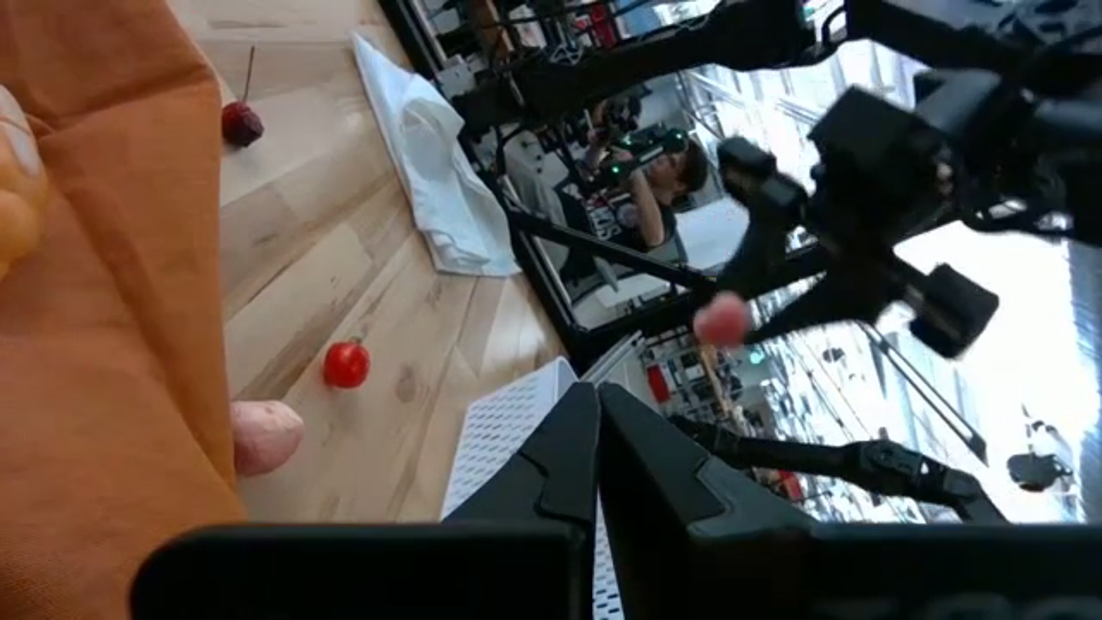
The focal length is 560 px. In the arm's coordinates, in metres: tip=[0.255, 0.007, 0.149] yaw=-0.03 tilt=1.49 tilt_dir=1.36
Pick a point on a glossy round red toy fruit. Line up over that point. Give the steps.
Glossy round red toy fruit: at (346, 367)
Spot straight below the gripper: (127, 584)
Error right in the picture ≈ 0.042 m
Error up in the picture ≈ 0.158 m
Picture right, in the arm's axes = (cos(yaw), sin(yaw)) = (cos(-0.03), sin(-0.03)) = (1.000, -0.030)
Picture up, in the arm's axes = (-sin(yaw), cos(yaw)) = (0.030, 1.000)
Move = error right · picture right + error up · picture up = 0.042 · (1.000, -0.030) + 0.158 · (0.030, 1.000) = (0.047, 0.157) m
Target = tip + move = (0.255, 0.007) + (0.047, 0.157) = (0.302, 0.164) m
Distance to move = √(0.047² + 0.157²) = 0.164 m
Lined up to begin with (within 0.02 m)? 0.164 ≥ 0.02, so no
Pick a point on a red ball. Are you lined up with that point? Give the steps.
Red ball: at (243, 128)
Spot straight below the gripper: (127, 584)
Error right in the picture ≈ -0.083 m (measured parallel to the ground, though from here the point appears right of the landing spot)
Error up in the picture ≈ 0.225 m
Picture right, in the arm's axes = (cos(yaw), sin(yaw)) = (cos(-0.03), sin(-0.03)) = (1.000, -0.030)
Picture up, in the arm's axes = (-sin(yaw), cos(yaw)) = (0.030, 1.000)
Move = error right · picture right + error up · picture up = -0.083 · (1.000, -0.030) + 0.225 · (0.030, 1.000) = (-0.076, 0.227) m
Target = tip + move = (0.255, 0.007) + (-0.076, 0.227) = (0.179, 0.234) m
Distance to move = √((-0.076)² + 0.227²) = 0.239 m
Lined up (within 0.02 m)? 0.239 ≥ 0.02, so no
